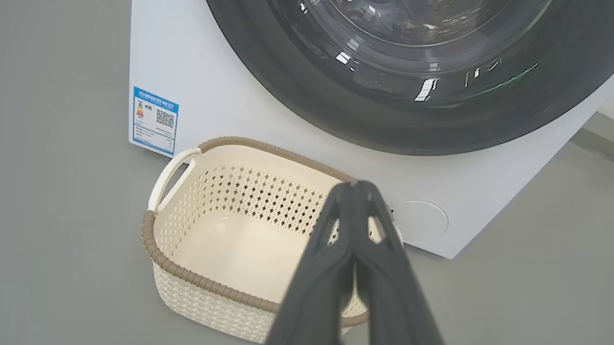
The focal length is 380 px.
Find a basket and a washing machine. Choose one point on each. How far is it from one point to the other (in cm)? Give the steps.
Basket: at (228, 228), depth ≈ 57.2 cm
Washing machine: at (401, 2), depth ≈ 45.4 cm
Difference in the image plane ≈ 38.9 cm
Depth difference = 57.2 - 45.4 = 11.8 cm
Distance = √(difference in the image plane² + depth difference²) = √(38.9² + 11.8²) = 40.7 cm
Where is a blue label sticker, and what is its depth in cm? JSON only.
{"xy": [155, 110], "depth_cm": 54.9}
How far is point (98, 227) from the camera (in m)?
0.49
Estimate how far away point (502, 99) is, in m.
0.43
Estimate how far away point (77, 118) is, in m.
0.60
